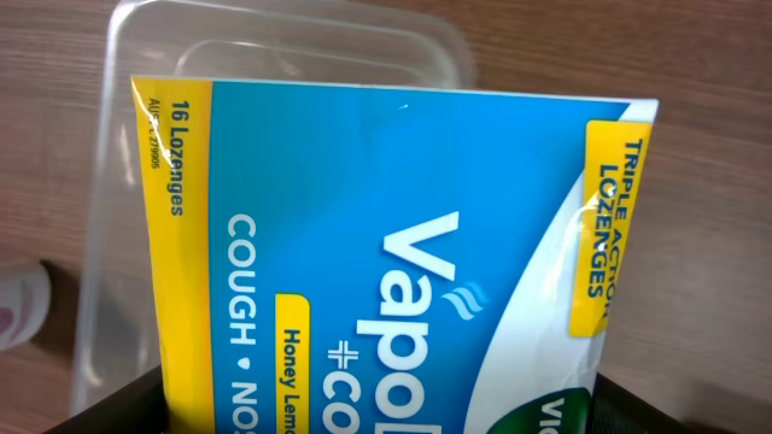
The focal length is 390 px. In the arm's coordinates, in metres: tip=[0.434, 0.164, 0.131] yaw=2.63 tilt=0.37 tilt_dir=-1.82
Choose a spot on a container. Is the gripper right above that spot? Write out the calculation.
Container: pixel (280, 40)
Going straight down, the gripper lands at: (381, 359)
Gap right in the picture: about -0.077 m
Gap up in the picture: about 0.129 m
Picture right, in the arm's axes = (cos(yaw), sin(yaw)) = (cos(2.63), sin(2.63)) = (-0.872, 0.490)
Picture up, in the arm's axes = (-sin(yaw), cos(yaw)) = (-0.490, -0.872)
Move = gap right * picture right + gap up * picture up = -0.077 * (-0.872, 0.490) + 0.129 * (-0.490, -0.872) = (0.004, -0.150) m
New position = tip + move = (0.434, 0.164) + (0.004, -0.150) = (0.438, 0.014) m
Distance to move = sqrt(0.004^2 + (-0.150)^2) = 0.150 m
Lined up (within 0.02 m)? 0.150 >= 0.02, so no
